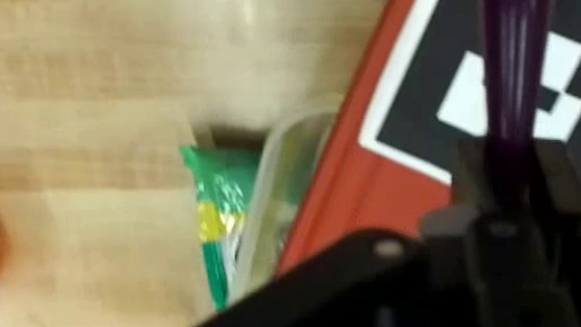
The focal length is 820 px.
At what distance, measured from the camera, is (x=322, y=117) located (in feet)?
1.35

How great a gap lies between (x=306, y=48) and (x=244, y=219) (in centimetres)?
9.2

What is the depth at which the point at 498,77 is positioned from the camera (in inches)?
6.06

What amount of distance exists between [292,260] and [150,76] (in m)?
0.14

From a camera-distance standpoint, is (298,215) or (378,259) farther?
(298,215)

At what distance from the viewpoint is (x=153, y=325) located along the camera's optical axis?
1.603 ft

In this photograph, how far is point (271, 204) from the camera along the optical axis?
0.38 m

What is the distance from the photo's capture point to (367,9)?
407 millimetres

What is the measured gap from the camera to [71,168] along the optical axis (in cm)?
45.7

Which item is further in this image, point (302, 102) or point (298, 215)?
point (302, 102)

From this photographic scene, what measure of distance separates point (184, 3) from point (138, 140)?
7.9 centimetres

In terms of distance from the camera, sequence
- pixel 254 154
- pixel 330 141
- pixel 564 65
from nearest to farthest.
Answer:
pixel 564 65
pixel 330 141
pixel 254 154

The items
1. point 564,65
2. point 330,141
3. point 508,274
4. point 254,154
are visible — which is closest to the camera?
point 508,274

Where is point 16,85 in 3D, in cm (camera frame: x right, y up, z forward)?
(-14.3, 4.2, 44.3)

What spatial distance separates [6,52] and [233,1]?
0.402ft

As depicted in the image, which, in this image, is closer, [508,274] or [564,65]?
[508,274]

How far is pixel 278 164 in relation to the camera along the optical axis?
14.78 inches

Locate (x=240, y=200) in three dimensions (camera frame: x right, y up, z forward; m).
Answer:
(-0.024, -0.018, 0.411)

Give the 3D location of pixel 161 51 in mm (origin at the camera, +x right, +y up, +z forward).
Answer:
(-66, 58, 427)

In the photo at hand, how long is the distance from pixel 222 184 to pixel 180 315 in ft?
0.36

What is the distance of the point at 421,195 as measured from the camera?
0.32 m

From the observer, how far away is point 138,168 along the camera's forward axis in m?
0.45
